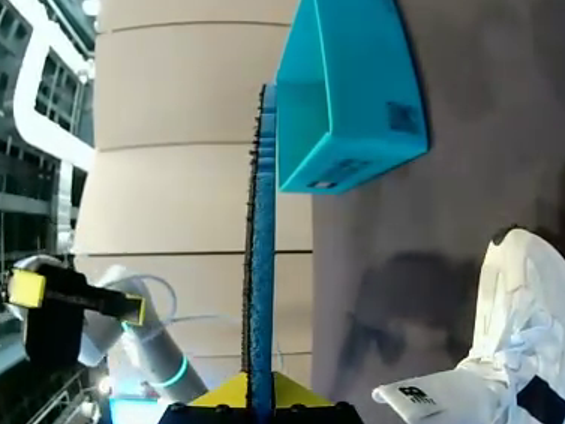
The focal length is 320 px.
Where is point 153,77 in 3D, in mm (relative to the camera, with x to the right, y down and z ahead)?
(-758, -848, 1689)

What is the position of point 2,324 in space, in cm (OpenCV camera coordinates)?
(-533.5, 190.9, 393.6)

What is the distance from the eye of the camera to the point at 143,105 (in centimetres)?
172.5

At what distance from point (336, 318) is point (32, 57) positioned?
6035 millimetres

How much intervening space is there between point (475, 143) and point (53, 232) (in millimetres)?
7267

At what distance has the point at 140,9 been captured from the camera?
1539mm

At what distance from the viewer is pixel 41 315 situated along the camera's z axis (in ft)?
0.771

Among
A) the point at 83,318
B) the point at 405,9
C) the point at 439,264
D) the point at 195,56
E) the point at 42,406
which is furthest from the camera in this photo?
the point at 42,406

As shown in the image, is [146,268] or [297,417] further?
[146,268]

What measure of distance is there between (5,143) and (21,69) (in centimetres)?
145.7

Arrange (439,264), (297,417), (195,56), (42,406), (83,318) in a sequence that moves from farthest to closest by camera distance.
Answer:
(42,406) > (195,56) > (439,264) > (83,318) > (297,417)

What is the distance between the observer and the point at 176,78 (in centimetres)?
172.2

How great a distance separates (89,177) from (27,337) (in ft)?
5.707

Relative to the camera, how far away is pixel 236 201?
1730mm

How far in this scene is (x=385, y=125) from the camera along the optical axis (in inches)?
14.65

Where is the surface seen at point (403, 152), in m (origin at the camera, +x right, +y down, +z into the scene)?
(0.165, -0.085, 0.404)

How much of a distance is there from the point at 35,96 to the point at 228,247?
5162 millimetres

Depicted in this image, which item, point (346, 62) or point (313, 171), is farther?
point (313, 171)

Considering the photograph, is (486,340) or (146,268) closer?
(486,340)

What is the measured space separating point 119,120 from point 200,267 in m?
1.057

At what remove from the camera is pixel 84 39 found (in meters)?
4.995

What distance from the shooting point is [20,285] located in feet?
0.547

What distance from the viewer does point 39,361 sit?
0.222 metres
